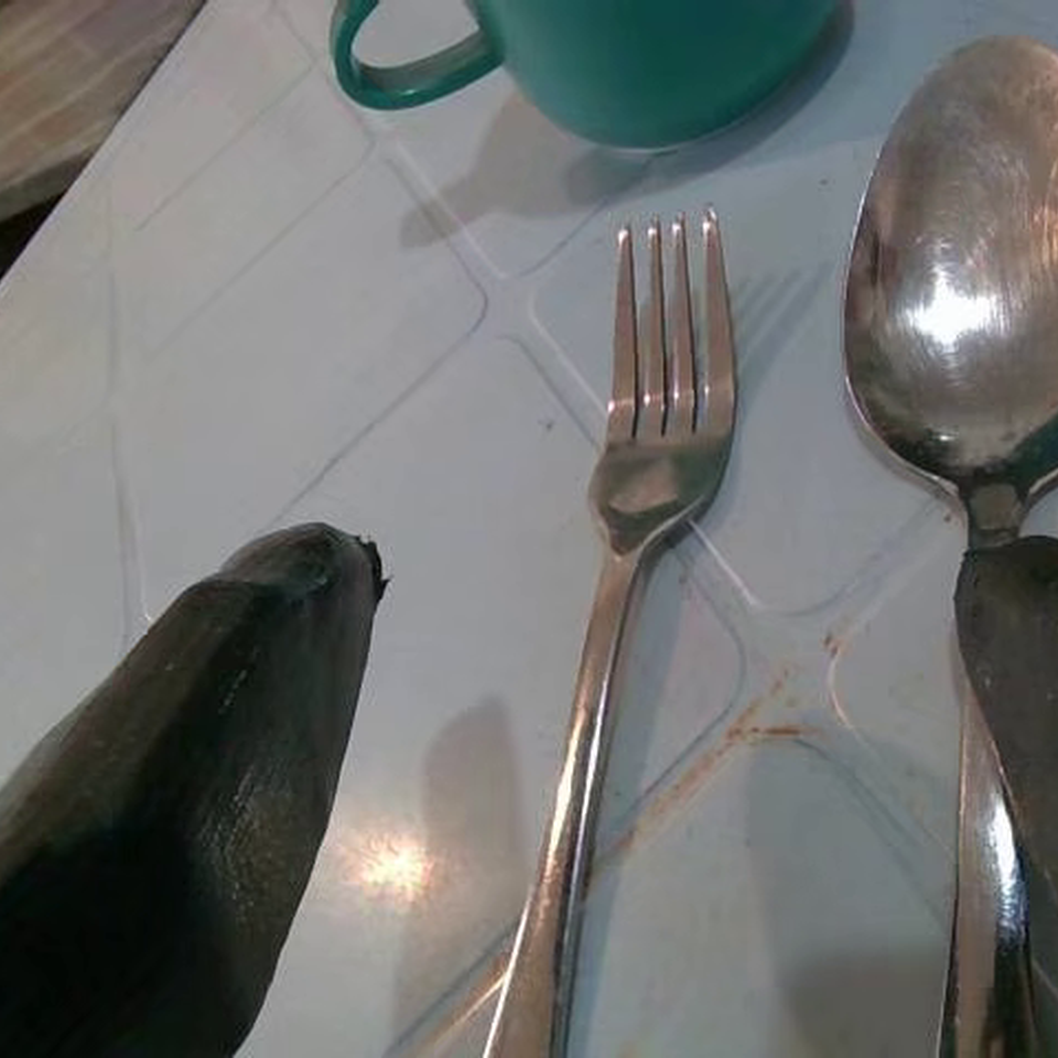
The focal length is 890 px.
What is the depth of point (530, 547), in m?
0.148
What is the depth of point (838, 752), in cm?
10.7
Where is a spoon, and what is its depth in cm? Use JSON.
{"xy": [1006, 254], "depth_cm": 11.5}
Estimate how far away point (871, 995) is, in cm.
9.2
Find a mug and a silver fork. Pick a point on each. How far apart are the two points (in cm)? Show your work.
Mug: at (622, 71), depth: about 16.1 cm
Silver fork: at (657, 474), depth: about 13.7 cm
Gap across the image: about 7.4 cm
Depth gap = 16.1 - 13.7 = 2.4 cm
Distance = sqrt(gap across the image^2 + depth gap^2) = sqrt(7.4^2 + 2.4^2) = 7.8 cm
